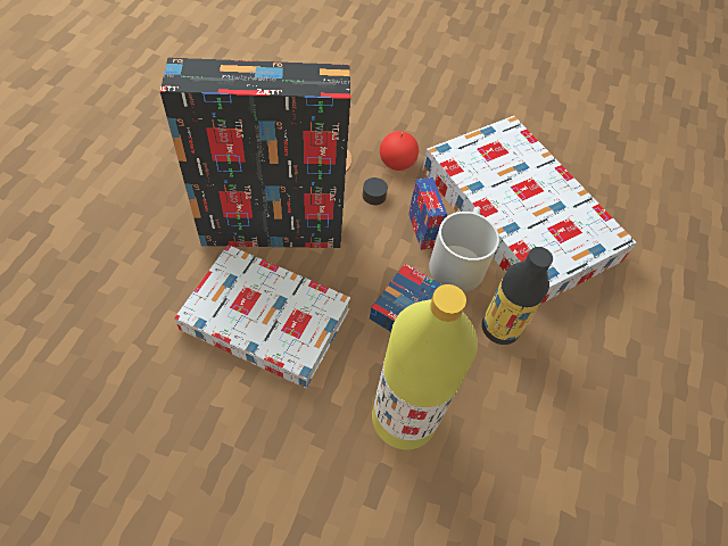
the book near column 264, row 315 range from camera (mm)	825
the box near column 528, row 203 distance to camera (mm)	948
3D dist the box near column 528, row 203 to the point at column 240, row 262 (mm)	458
camera range to the point at column 433, row 14 (mm)	1294
